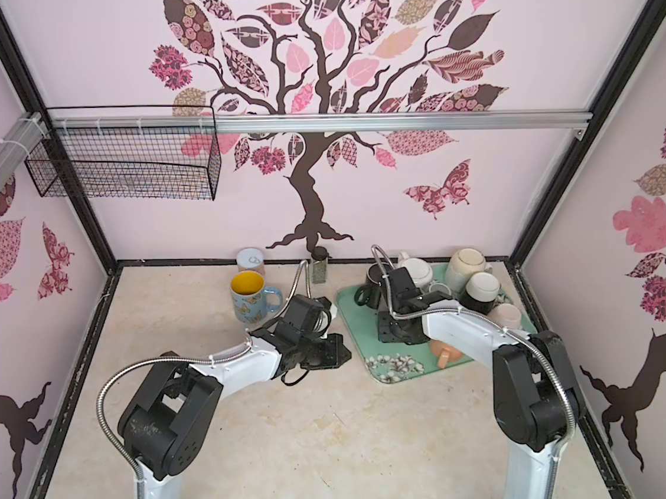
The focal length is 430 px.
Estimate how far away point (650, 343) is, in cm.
82.7
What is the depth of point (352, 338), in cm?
105.4
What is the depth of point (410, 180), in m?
1.092
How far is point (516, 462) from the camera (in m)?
0.600
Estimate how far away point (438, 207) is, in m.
1.178
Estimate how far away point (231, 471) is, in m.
0.871
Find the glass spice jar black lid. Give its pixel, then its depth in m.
(319, 255), 1.129 m
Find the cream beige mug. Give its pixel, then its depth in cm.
(464, 262), 110.6 cm
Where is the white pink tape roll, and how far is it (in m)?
(249, 259), 1.159 m
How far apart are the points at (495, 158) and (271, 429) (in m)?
0.843
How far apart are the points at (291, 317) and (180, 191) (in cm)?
36.7
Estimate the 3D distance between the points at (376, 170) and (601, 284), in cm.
54.7
